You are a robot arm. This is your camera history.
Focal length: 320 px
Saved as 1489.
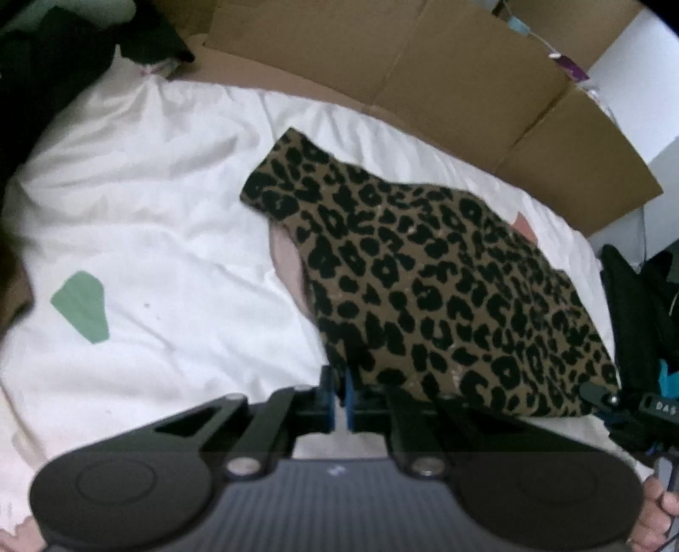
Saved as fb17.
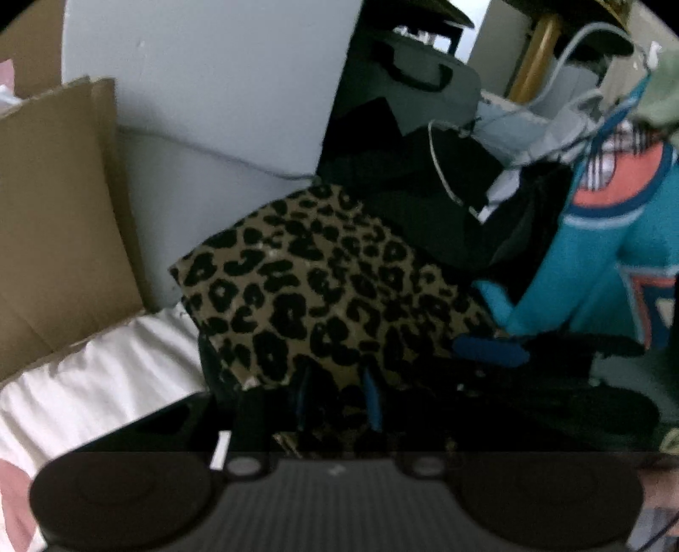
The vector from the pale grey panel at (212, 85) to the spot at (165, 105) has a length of 3.9 cm.
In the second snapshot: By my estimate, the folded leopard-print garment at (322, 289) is 19.2 cm from the camera.
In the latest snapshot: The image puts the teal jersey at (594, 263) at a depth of 19.5 cm.
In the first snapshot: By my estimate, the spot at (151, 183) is 22.0 cm from the camera.
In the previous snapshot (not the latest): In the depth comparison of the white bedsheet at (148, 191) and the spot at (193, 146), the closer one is the white bedsheet at (148, 191).
